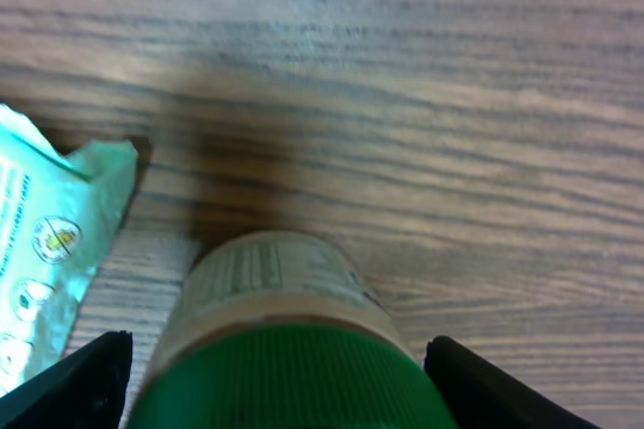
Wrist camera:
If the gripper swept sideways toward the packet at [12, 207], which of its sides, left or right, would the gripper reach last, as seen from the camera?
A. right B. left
B

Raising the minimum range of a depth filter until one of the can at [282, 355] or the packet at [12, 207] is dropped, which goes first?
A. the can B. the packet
A

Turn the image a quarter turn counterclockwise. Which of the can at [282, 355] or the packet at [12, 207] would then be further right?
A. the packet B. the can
B

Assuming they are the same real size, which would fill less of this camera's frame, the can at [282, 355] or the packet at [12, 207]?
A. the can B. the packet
B

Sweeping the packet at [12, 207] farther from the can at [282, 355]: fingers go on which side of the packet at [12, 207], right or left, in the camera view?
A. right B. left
A

